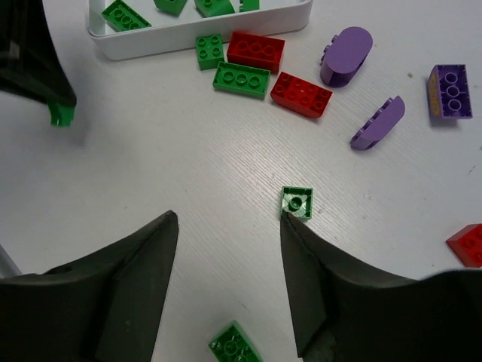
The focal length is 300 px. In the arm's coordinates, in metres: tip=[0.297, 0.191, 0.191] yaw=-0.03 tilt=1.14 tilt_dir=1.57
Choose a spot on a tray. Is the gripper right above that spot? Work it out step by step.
Tray: pixel (171, 33)
Where the gripper would land: (245, 242)
Error right in the image ≈ -0.087 m
Error up in the image ≈ 0.237 m
Image right, in the arm's axes = (cos(yaw), sin(yaw)) = (cos(-0.03), sin(-0.03)) = (1.000, -0.030)
Image up, in the arm's axes = (-sin(yaw), cos(yaw)) = (0.030, 1.000)
Move = error right × image right + error up × image up = -0.087 × (1.000, -0.030) + 0.237 × (0.030, 1.000) = (-0.080, 0.240) m
Target = tip + move = (0.297, 0.191) + (-0.080, 0.240) = (0.217, 0.431) m
Distance to move = √((-0.080)² + 0.240²) = 0.253 m
Lined up (within 0.02 m)? 0.253 ≥ 0.02, so no
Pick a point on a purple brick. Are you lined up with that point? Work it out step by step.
Purple brick: pixel (390, 113)
Where the gripper would land: (245, 242)
Error right in the image ≈ 0.152 m
Error up in the image ≈ 0.131 m
Image right, in the arm's axes = (cos(yaw), sin(yaw)) = (cos(-0.03), sin(-0.03)) = (1.000, -0.030)
Image up, in the arm's axes = (-sin(yaw), cos(yaw)) = (0.030, 1.000)
Move = error right × image right + error up × image up = 0.152 × (1.000, -0.030) + 0.131 × (0.030, 1.000) = (0.156, 0.126) m
Target = tip + move = (0.297, 0.191) + (0.156, 0.126) = (0.453, 0.317) m
Distance to move = √(0.156² + 0.126²) = 0.201 m
Lined up (within 0.02 m)? 0.201 ≥ 0.02, so no
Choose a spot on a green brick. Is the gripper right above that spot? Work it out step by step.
Green brick: pixel (235, 78)
Where the gripper would land: (245, 242)
Error right in the image ≈ -0.013 m
Error up in the image ≈ 0.192 m
Image right, in the arm's axes = (cos(yaw), sin(yaw)) = (cos(-0.03), sin(-0.03)) = (1.000, -0.030)
Image up, in the arm's axes = (-sin(yaw), cos(yaw)) = (0.030, 1.000)
Move = error right × image right + error up × image up = -0.013 × (1.000, -0.030) + 0.192 × (0.030, 1.000) = (-0.007, 0.192) m
Target = tip + move = (0.297, 0.191) + (-0.007, 0.192) = (0.290, 0.383) m
Distance to move = √((-0.007)² + 0.192²) = 0.192 m
Lined up (within 0.02 m)? 0.192 ≥ 0.02, so no
